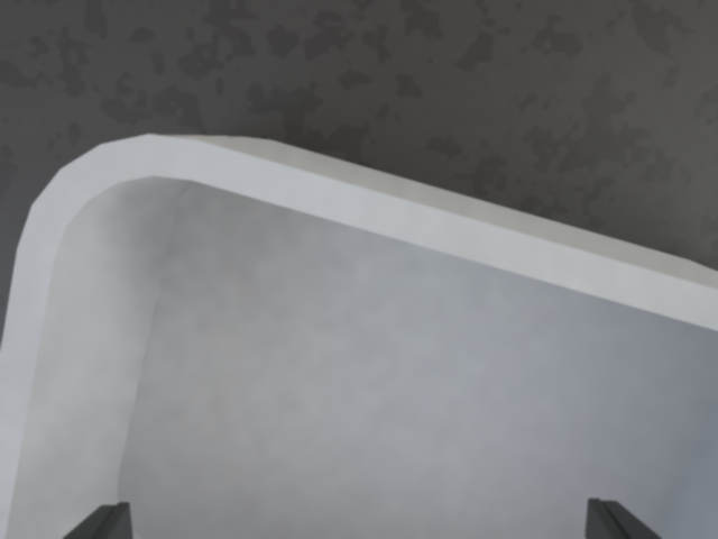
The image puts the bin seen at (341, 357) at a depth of 17.1 centimeters.
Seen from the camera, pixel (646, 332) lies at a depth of 16.5 centimeters.
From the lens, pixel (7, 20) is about 16.0 centimeters away.
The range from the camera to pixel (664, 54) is 15.4 centimeters.
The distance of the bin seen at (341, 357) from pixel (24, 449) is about 8.0 centimeters.
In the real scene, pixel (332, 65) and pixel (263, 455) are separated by 10.9 centimeters, point to point.
